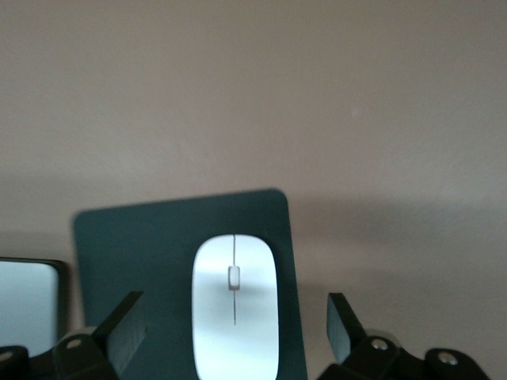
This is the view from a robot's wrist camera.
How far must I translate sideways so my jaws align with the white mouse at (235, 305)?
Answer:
Left: 0.3 cm.
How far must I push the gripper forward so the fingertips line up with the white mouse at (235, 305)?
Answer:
3.1 cm.
